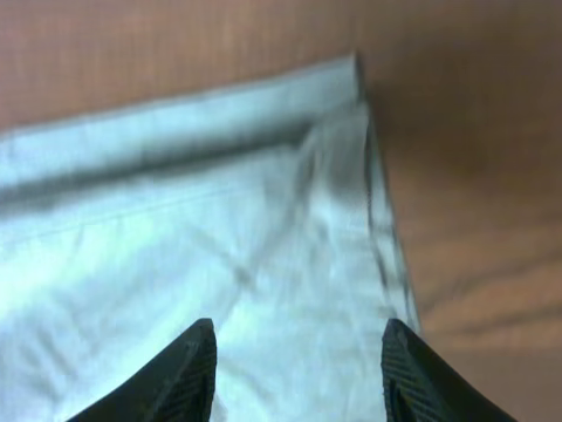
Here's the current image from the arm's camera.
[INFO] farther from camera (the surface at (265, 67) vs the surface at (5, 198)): the surface at (5, 198)
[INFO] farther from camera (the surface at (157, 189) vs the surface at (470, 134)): the surface at (157, 189)
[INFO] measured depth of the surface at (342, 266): 0.197 m
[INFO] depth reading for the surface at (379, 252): 0.193 m
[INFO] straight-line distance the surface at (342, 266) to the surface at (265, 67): 0.113 m
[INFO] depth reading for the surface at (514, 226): 0.181 m
